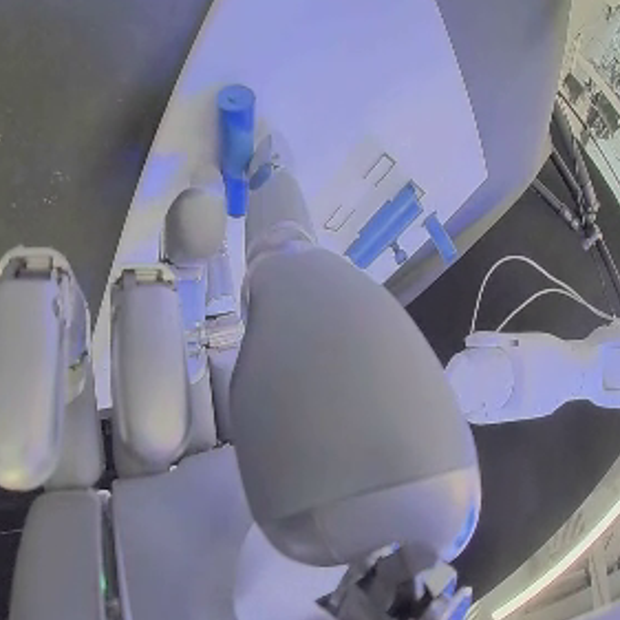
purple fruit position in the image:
no purple fruit in view
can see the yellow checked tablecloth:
0
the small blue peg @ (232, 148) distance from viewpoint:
11 cm
